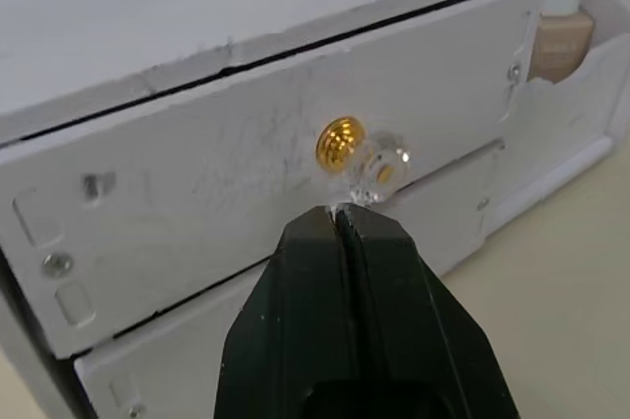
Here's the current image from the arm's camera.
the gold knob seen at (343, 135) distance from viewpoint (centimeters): 12.8
